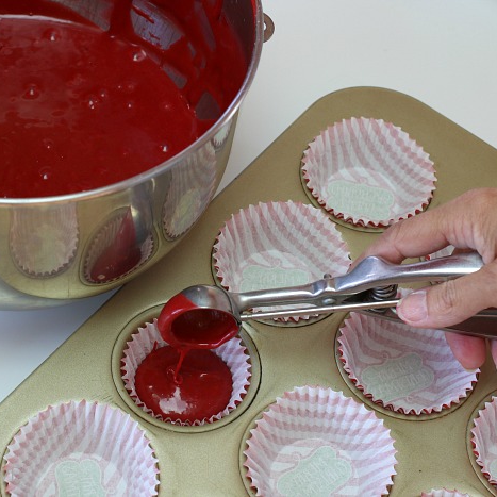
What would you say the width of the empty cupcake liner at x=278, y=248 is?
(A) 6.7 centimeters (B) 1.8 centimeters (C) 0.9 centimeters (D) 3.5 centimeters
A
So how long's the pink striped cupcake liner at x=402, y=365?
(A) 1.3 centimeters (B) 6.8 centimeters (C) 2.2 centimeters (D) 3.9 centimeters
B
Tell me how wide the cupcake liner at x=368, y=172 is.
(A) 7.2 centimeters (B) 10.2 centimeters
A
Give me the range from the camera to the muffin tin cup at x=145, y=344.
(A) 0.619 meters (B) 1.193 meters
A
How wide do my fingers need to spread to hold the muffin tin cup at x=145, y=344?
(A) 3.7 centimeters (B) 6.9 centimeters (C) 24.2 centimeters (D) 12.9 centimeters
B
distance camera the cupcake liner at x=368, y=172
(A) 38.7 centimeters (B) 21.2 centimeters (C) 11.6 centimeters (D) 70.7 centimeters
D
